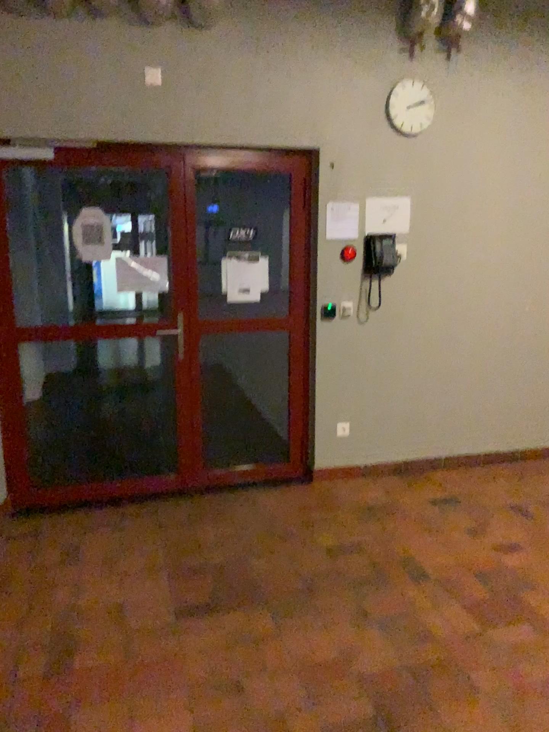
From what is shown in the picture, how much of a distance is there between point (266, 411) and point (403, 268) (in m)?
1.73

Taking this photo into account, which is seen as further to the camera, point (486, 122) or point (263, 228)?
point (263, 228)

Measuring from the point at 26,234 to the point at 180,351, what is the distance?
3.62 ft

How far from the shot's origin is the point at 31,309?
11.6ft

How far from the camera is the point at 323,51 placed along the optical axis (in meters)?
3.52

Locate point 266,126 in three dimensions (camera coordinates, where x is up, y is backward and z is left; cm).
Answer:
(134, -353, 4)

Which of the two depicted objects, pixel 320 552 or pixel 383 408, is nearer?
pixel 320 552

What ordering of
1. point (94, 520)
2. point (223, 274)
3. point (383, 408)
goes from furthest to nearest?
point (383, 408), point (223, 274), point (94, 520)

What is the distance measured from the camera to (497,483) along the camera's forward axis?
13.2 feet

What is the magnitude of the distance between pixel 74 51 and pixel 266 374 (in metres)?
2.68

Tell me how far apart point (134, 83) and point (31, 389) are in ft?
6.03

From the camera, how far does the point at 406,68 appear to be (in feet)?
12.0

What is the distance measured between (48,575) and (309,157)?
2675 millimetres

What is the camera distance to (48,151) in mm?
3311

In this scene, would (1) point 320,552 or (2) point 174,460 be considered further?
(2) point 174,460

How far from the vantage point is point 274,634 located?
2482 millimetres

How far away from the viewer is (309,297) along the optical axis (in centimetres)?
375

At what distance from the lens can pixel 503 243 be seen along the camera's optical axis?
13.3ft

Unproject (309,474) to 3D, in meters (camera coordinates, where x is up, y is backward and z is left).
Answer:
(-0.77, -4.04, -0.24)

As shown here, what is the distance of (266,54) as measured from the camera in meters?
3.44

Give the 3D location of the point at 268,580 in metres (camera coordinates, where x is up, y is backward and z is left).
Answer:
(-1.05, -2.88, 0.02)

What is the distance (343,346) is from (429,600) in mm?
1666

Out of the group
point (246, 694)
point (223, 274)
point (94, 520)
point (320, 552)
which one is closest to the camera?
point (246, 694)
